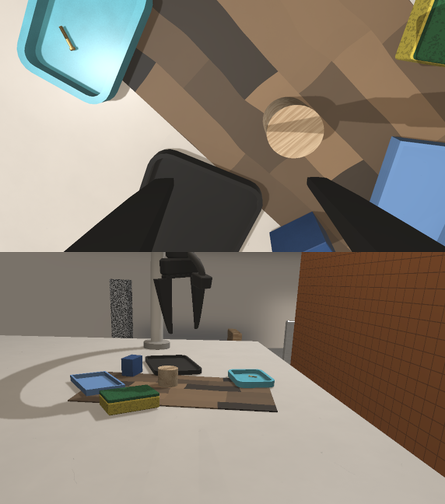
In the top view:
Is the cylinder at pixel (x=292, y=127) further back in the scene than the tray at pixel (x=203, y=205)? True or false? False.
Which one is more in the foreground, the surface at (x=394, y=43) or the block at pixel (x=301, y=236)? That would be the surface at (x=394, y=43).
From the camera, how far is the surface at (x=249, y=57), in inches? Close to 7.9 inches.
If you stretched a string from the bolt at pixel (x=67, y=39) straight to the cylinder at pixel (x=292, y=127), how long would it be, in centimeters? About 20.9 centimeters, straight-line.
